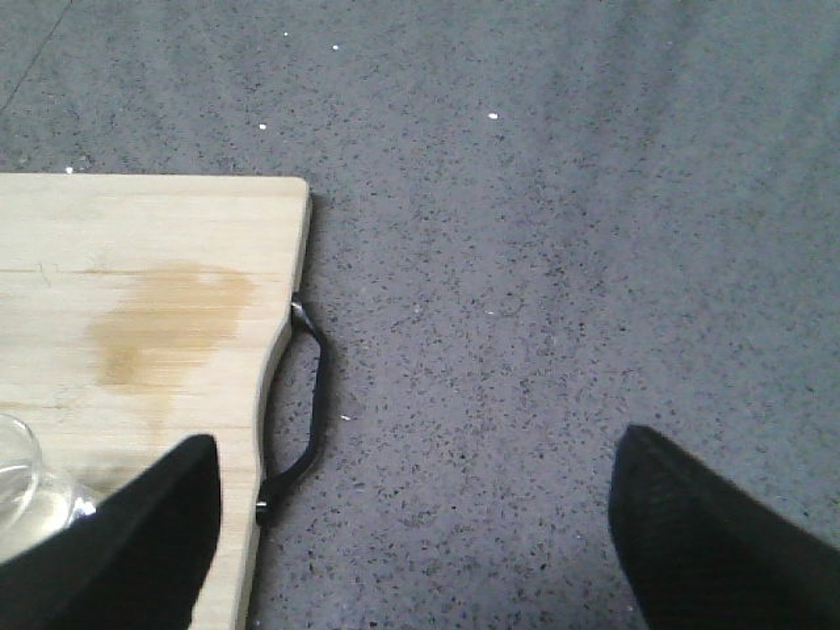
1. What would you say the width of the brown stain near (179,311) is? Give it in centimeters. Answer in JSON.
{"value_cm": 7.9}
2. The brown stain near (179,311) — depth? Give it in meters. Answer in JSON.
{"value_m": 0.314}
